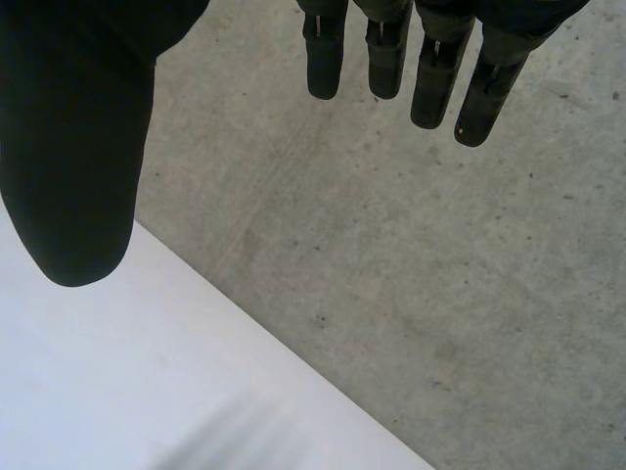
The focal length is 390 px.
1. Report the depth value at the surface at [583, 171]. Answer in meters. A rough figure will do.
about 0.55 meters
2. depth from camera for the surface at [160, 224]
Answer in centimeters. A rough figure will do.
about 74 centimeters
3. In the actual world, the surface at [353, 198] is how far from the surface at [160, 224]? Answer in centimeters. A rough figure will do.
about 37 centimeters
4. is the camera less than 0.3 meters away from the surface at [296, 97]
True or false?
false
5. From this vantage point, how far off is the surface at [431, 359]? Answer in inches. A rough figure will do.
about 23 inches
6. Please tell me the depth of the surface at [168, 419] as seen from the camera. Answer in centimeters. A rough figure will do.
about 39 centimeters
